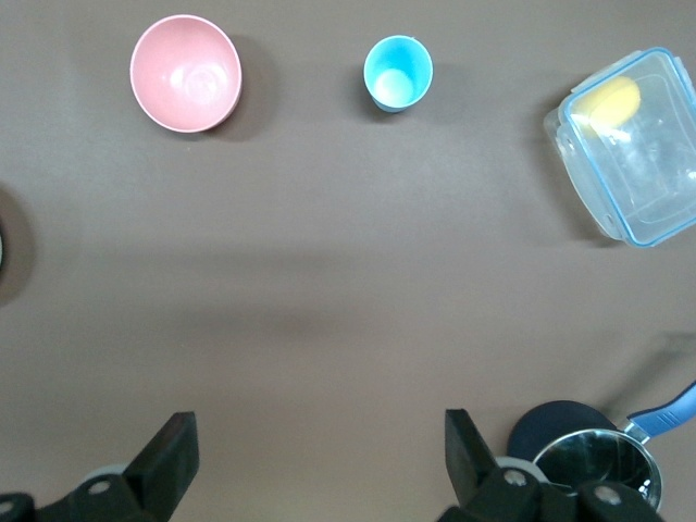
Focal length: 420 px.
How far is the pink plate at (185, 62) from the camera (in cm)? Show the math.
Real size ~ 13.0 cm
Edge pixels: (131, 73), (240, 73)
Size in pixels = 240 - 131 = 109 px
Distance = focal length * real size / size in pixels = 420 * 13.0 / 109 = 50.1 cm
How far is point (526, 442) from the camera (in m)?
0.56
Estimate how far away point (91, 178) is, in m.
0.58
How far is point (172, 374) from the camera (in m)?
0.61
